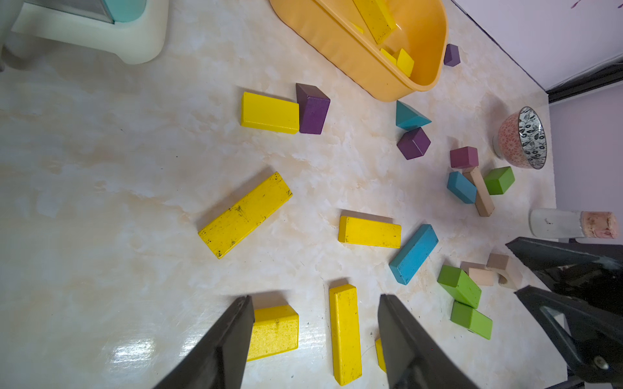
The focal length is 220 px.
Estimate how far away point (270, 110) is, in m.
0.228
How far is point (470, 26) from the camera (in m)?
0.482
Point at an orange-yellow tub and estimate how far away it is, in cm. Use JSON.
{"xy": [325, 20], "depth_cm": 23.2}
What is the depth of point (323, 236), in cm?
25.8
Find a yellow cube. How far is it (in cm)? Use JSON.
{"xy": [275, 327], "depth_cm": 19.4}
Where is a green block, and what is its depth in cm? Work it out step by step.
Location: (455, 280)
Endpoints: (451, 295), (469, 277)
Size in the image = sqrt((469 - 451)**2 + (295 - 277)**2) = 25 px
Actual size ~ 3.6 cm
Depth = focal length * actual size / size in the image = 220 * 3.6 / 25 = 31.7 cm
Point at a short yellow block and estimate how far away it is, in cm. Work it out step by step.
Location: (241, 219)
Endpoints: (208, 246), (286, 185)
Size in the image = sqrt((286 - 208)**2 + (246 - 185)**2) = 99 px
Actual size ~ 8.9 cm
Depth = focal length * actual size / size in the image = 220 * 8.9 / 99 = 19.8 cm
